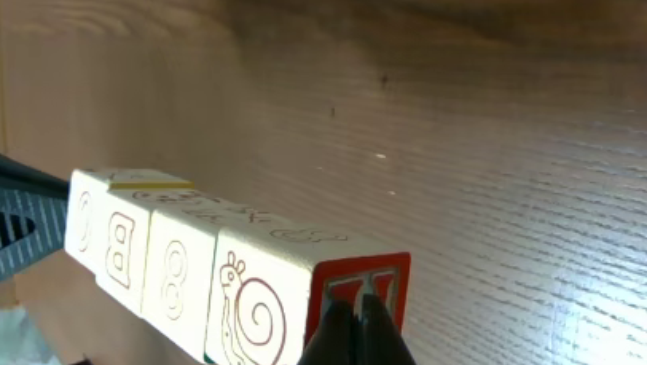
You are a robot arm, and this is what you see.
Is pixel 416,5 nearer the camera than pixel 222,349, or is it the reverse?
Pixel 222,349
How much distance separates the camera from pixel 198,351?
12.4 centimetres
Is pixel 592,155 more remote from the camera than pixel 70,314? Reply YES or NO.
NO
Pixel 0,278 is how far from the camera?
18.5 centimetres
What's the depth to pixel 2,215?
17.8 centimetres
